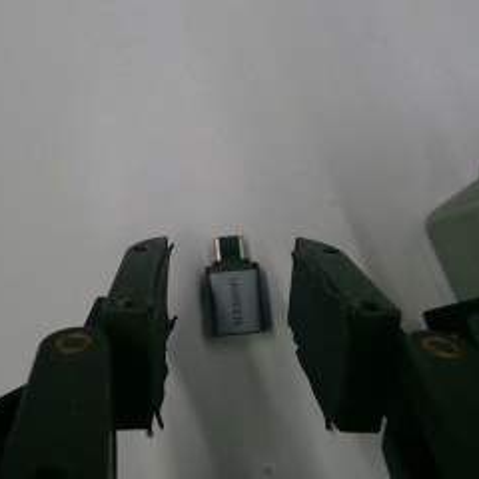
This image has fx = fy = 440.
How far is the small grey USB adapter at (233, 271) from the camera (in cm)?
11.8
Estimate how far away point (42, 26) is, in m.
0.15
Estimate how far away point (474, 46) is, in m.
0.14
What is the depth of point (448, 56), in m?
0.14
